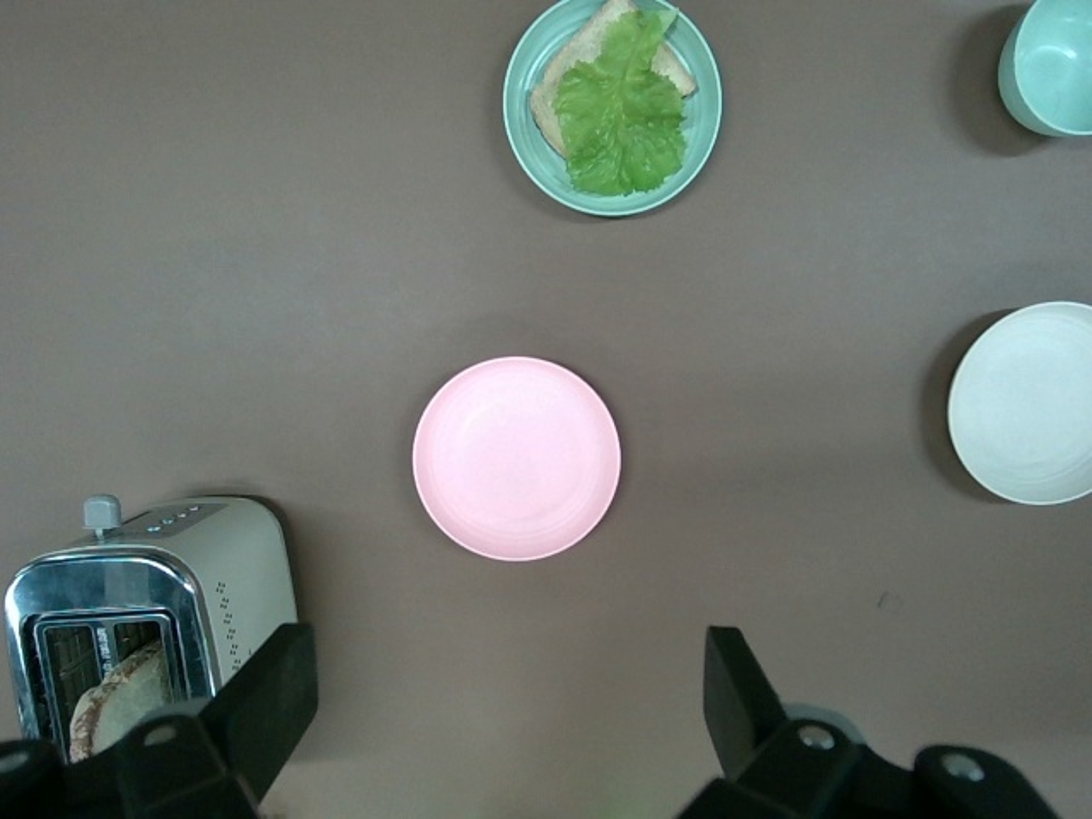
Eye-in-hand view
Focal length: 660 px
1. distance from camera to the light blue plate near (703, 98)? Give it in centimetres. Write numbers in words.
Sixty centimetres.
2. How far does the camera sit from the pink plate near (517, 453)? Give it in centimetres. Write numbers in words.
Sixty-five centimetres.
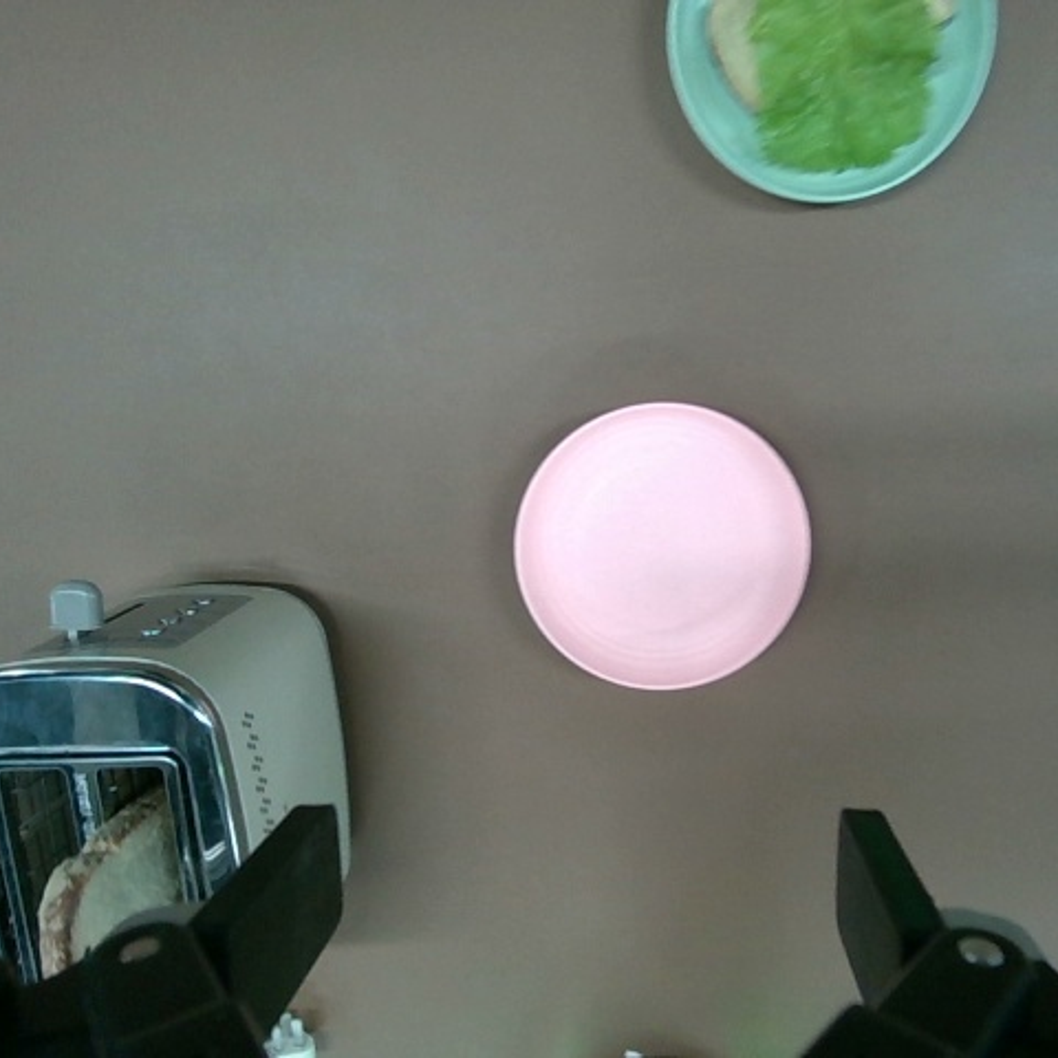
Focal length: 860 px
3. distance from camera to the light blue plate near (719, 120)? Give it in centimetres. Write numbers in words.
Fifty-three centimetres.
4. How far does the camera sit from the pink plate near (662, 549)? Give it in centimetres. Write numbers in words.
Sixty centimetres.
